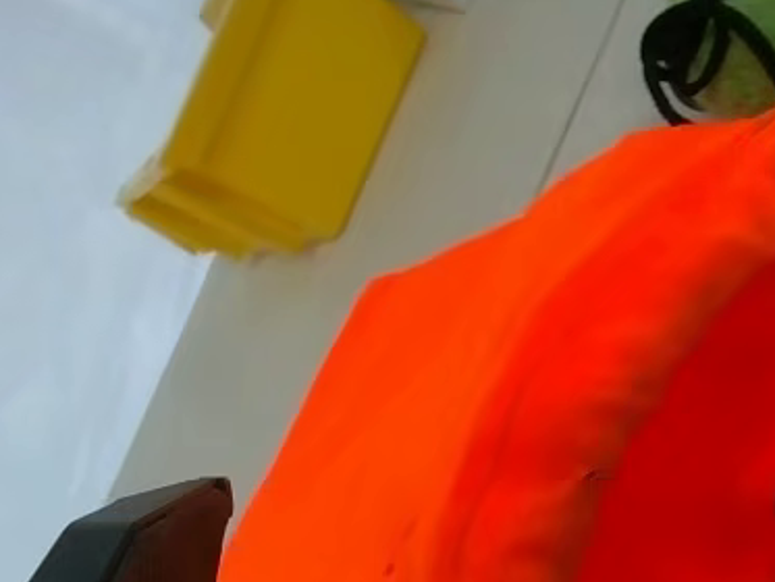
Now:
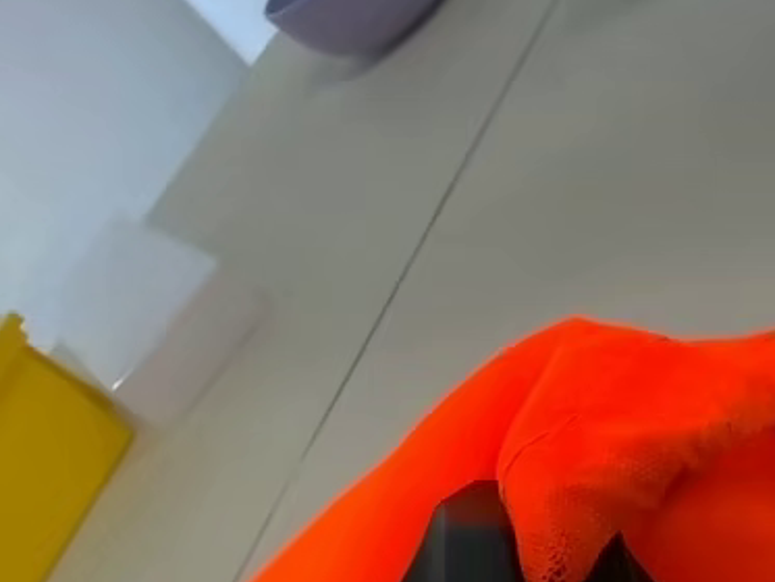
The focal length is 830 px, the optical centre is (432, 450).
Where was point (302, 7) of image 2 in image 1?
out of view
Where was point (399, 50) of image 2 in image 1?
out of view
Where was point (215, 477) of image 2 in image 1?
[535, 8]
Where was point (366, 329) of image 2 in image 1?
out of view
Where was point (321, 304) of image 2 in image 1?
out of view
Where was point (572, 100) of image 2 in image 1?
out of view
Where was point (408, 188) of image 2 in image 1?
out of view
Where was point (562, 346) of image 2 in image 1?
moved
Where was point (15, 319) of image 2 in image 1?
out of view
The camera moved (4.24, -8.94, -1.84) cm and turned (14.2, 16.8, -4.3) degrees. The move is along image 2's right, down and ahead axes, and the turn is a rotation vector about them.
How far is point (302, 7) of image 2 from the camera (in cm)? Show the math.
Match in image 1: out of view, so can't triangulate
Estimated depth ≈ 45.3 cm
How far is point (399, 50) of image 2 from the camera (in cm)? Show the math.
Match in image 1: out of view, so can't triangulate
Estimated depth ≈ 48.4 cm
